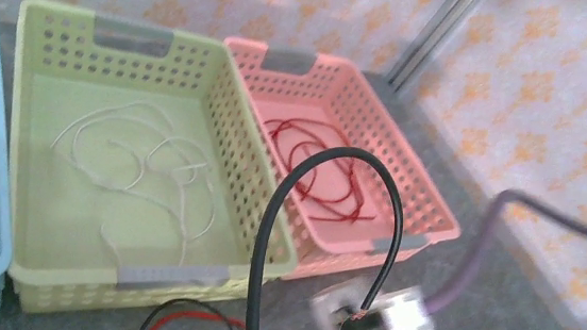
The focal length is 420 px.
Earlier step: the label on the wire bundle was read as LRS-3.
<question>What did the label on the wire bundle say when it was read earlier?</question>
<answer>LRS-3</answer>
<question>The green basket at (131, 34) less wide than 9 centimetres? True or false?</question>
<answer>false</answer>
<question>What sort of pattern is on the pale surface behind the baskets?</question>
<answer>orange floral-like print</answer>
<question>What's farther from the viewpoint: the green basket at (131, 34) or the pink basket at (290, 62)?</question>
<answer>the pink basket</answer>
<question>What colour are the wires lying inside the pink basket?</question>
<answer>Red</answer>
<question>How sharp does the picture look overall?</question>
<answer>The picture is rather soft and grainy, with blur around the bottom right.</answer>
